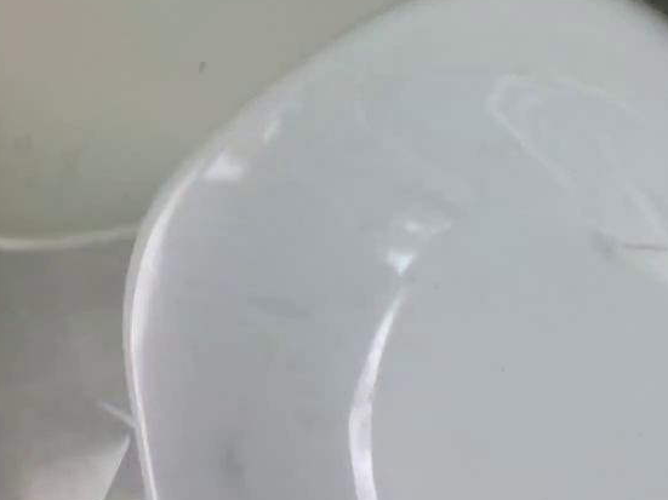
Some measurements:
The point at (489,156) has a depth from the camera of sixteen centimetres.
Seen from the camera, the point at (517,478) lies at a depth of seventeen centimetres.
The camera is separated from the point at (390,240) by seventeen centimetres.
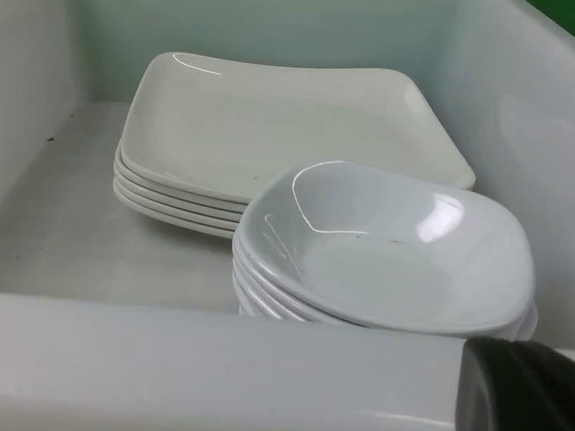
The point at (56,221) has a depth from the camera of forty-two centimetres.
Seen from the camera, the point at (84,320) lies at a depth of fourteen centimetres.
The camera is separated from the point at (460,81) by fifty-three centimetres.
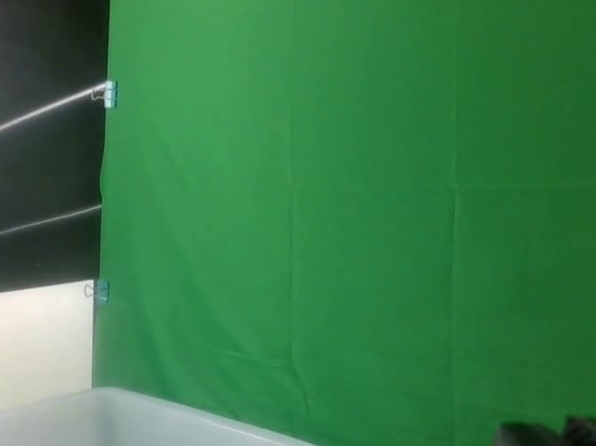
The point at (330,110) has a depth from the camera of eighty-two centimetres.
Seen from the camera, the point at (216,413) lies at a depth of ninety-three centimetres.
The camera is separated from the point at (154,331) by ninety-nine centimetres.
